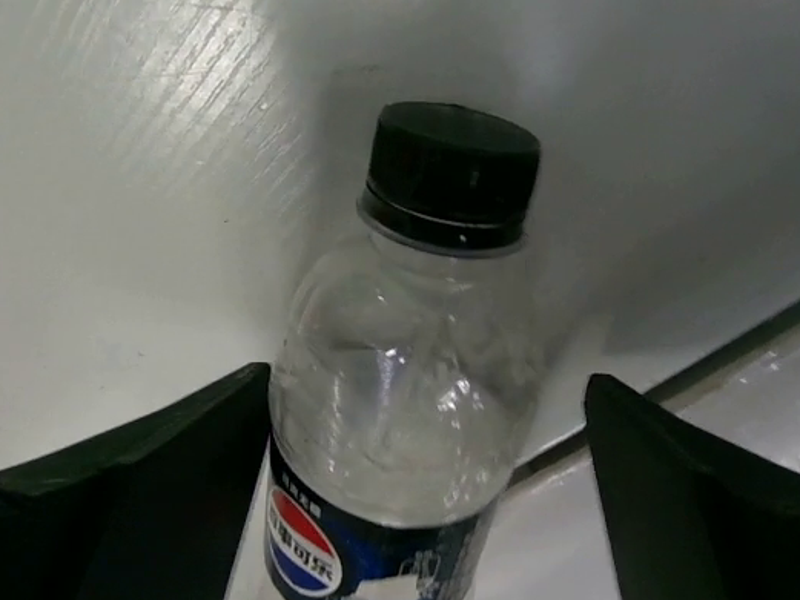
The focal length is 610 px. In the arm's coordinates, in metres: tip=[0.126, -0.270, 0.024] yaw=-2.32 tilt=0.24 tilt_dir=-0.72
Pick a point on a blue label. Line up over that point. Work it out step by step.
Blue label: at (361, 576)
Where the gripper would land: (426, 379)
Offset right in the picture ≈ -0.013 m
Offset up in the picture ≈ -0.017 m
Picture right, in the arm's axes = (cos(yaw), sin(yaw)) = (cos(-2.32), sin(-2.32)) = (-0.681, -0.732)
Picture up, in the arm's axes = (-sin(yaw), cos(yaw)) = (0.732, -0.681)
Move = offset right · picture right + offset up · picture up = -0.013 · (-0.681, -0.732) + (-0.017) · (0.732, -0.681) = (-0.004, 0.021) m
Goal = tip + move = (0.126, -0.270) + (-0.004, 0.021) = (0.122, -0.249) m
Distance to move = √((-0.004)² + 0.021²) = 0.021 m
Lined up to begin with (within 0.02 m)? 0.021 ≥ 0.02, so no
